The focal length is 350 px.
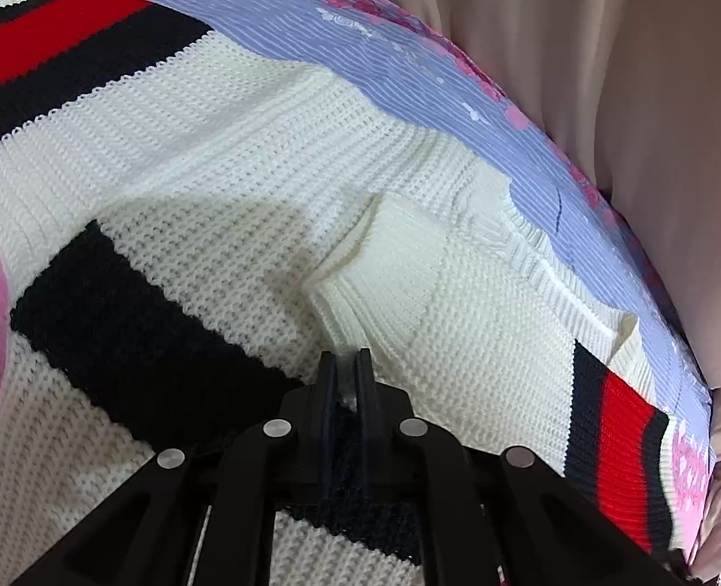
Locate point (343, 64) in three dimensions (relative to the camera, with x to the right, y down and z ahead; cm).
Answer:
(-1.0, -15.2, 19.6)

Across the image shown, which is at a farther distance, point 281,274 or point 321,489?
point 281,274

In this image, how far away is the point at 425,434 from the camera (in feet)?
0.260

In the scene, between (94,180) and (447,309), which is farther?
(447,309)

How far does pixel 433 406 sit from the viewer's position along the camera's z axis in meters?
0.131

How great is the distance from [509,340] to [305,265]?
106 millimetres

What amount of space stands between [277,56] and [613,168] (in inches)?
14.68

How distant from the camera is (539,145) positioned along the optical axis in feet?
1.054

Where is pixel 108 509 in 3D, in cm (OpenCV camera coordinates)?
(-5.1, 4.6, 4.7)

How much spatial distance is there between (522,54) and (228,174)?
1.103 ft

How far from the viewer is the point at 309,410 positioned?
8.9 centimetres

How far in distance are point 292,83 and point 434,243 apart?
0.356 feet

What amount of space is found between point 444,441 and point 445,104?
239mm

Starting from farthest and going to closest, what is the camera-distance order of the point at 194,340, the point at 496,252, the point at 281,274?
the point at 496,252 → the point at 281,274 → the point at 194,340

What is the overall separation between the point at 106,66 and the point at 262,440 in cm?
18.3

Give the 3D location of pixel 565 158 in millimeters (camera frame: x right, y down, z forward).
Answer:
(245, -155, 339)

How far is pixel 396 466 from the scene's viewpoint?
2.90 inches

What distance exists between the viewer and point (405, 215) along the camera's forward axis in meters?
0.157

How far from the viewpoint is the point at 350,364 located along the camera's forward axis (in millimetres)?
123

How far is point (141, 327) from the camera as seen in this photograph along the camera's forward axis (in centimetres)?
9.7

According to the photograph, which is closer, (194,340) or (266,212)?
(194,340)

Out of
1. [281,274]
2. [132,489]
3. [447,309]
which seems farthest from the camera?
[447,309]

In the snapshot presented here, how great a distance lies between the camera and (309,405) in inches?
3.58
